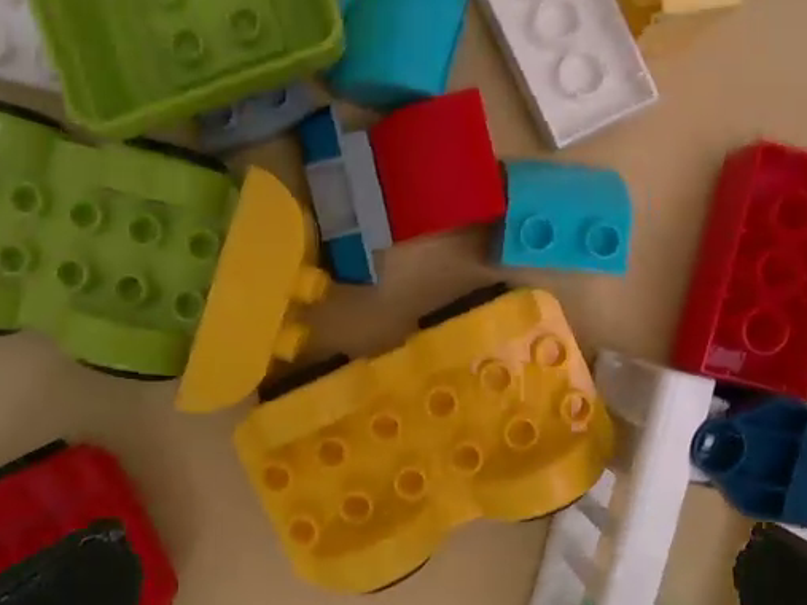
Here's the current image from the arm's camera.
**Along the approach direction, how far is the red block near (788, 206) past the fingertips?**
About 9.4 centimeters

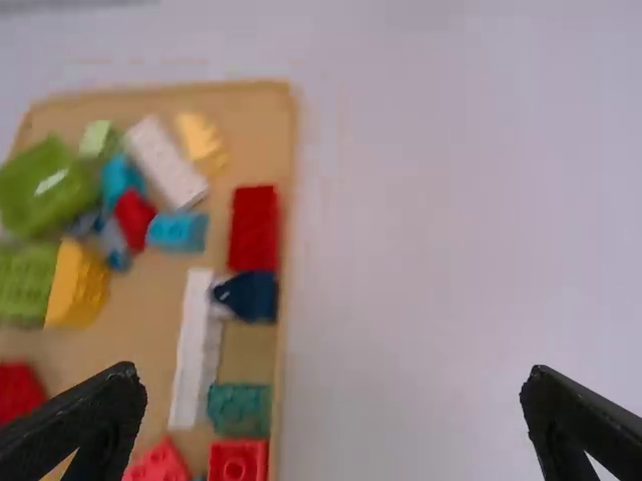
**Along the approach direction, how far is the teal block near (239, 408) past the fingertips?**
About 9.9 centimeters

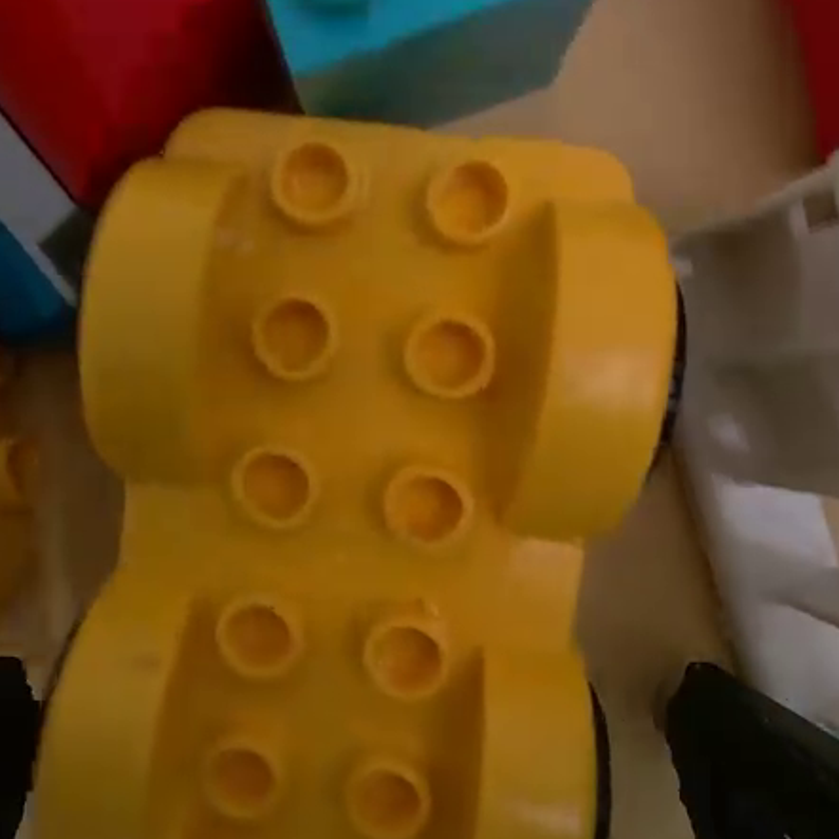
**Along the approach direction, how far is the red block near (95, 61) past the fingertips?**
About 1.7 centimeters

